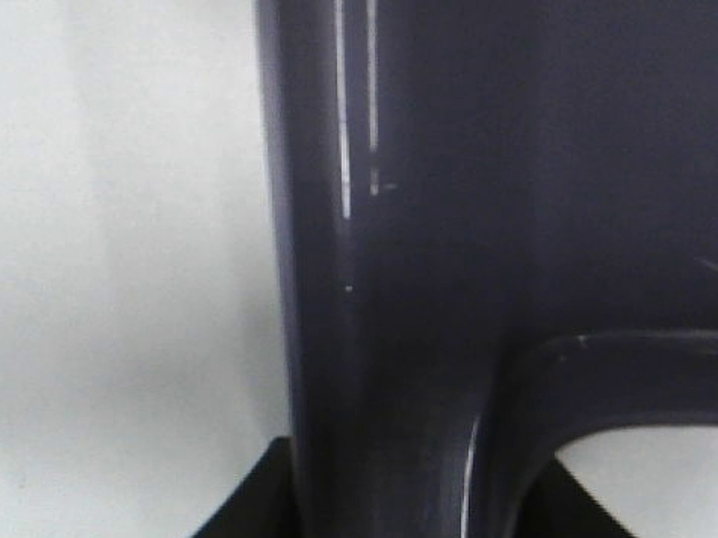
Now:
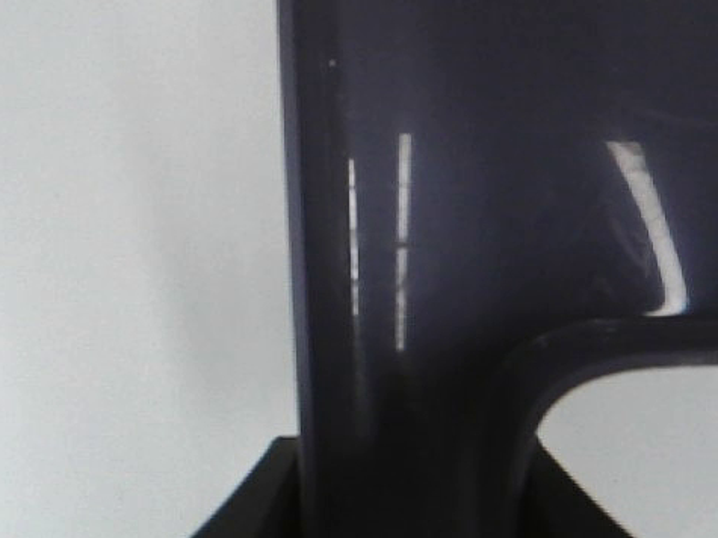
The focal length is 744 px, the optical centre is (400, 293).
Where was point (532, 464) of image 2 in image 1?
on the gripper
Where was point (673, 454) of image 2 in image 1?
out of view
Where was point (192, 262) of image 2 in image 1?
[90, 135]
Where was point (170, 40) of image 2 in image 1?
out of view
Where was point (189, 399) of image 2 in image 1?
[92, 351]
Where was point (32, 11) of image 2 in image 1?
out of view
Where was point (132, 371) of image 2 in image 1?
out of view
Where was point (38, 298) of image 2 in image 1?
out of view
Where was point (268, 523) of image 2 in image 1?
on the gripper
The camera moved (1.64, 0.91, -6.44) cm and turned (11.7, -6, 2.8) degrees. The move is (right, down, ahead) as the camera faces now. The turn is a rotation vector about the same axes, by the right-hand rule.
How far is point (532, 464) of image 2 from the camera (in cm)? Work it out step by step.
In image 1: it moves with the camera, so can't triangulate
Estimated depth: about 10.5 cm
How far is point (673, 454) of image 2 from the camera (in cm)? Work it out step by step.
In image 1: out of view, so can't triangulate
Estimated depth: about 16.5 cm
